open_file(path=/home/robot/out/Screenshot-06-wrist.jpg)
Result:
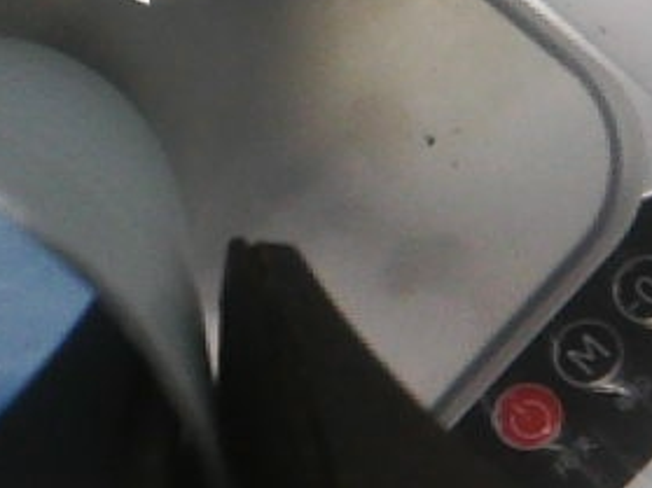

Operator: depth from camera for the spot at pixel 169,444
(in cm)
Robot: 8.6
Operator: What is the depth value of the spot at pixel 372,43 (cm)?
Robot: 16.7
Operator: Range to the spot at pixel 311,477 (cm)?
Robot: 8.1
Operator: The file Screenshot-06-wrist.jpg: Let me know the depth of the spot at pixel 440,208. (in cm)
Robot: 17.5
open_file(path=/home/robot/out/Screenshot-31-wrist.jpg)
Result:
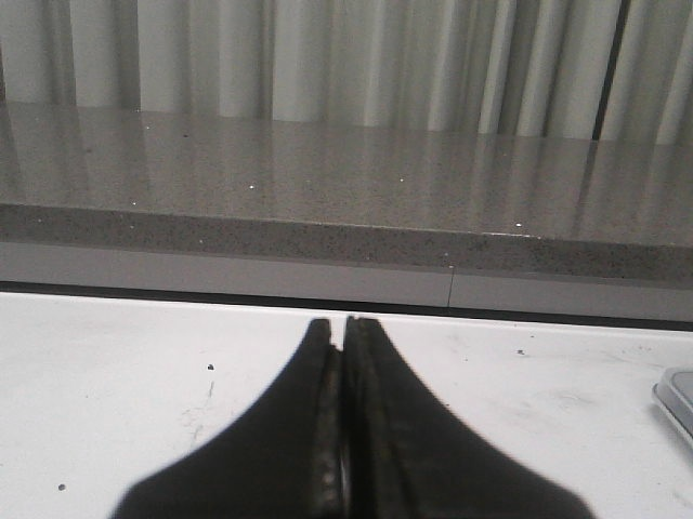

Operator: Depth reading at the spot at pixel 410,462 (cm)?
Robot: 6.5
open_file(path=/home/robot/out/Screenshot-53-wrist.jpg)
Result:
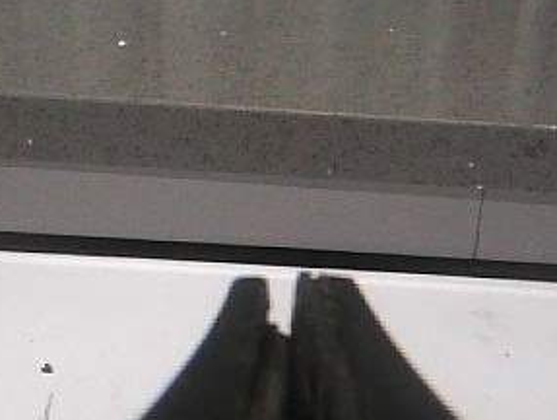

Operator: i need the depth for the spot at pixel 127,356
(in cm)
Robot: 46.9
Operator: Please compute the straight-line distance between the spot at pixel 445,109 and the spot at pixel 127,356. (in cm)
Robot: 22.1
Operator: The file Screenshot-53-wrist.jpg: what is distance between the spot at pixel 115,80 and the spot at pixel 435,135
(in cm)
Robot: 18.8
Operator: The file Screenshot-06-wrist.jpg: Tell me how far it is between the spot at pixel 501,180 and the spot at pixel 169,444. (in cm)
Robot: 10.0
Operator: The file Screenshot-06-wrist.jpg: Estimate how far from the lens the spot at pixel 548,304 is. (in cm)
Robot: 18.2
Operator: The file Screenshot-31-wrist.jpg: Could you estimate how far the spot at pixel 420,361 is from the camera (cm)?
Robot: 47.5
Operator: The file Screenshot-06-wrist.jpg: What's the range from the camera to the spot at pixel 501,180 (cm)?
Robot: 17.5
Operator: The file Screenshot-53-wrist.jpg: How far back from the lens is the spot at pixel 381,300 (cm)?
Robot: 52.8
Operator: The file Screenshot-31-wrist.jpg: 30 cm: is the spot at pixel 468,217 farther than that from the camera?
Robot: Yes.
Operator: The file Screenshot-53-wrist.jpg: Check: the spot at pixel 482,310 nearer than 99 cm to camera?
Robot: Yes.
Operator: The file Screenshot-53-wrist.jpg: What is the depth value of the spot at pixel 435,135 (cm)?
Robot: 52.1
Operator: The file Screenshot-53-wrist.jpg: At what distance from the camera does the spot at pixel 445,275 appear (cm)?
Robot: 56.8
